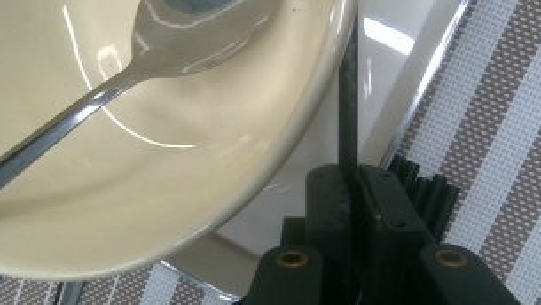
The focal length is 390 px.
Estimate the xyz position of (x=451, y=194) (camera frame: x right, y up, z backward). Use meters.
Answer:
(0.057, -0.013, -0.116)

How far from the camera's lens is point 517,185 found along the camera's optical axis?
114 mm

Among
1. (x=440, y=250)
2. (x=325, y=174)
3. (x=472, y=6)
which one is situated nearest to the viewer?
(x=440, y=250)

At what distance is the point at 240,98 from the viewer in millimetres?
127

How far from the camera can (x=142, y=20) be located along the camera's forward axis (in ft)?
0.35

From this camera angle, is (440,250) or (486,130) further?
(486,130)

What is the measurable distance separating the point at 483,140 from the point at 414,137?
0.02 meters

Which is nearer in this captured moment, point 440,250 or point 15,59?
point 440,250

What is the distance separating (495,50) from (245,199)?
3.82 inches

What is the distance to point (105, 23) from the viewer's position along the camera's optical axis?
13.7 centimetres

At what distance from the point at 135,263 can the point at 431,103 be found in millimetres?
97

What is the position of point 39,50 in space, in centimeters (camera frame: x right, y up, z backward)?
(-7.1, 3.2, -12.9)

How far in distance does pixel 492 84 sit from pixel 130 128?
11.8 centimetres

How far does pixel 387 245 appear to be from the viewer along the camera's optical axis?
0.07m

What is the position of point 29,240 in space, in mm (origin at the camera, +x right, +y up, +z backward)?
(-51, -19, -87)

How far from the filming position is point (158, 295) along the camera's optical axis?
5.86 inches

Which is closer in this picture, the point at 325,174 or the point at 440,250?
the point at 440,250

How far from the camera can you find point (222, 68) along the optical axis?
127 millimetres

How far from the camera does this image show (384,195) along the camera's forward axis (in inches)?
3.14

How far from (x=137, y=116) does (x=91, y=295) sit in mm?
77

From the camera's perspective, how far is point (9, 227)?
9.0 cm

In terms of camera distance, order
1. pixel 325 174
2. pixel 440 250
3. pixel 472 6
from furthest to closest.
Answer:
pixel 472 6
pixel 325 174
pixel 440 250
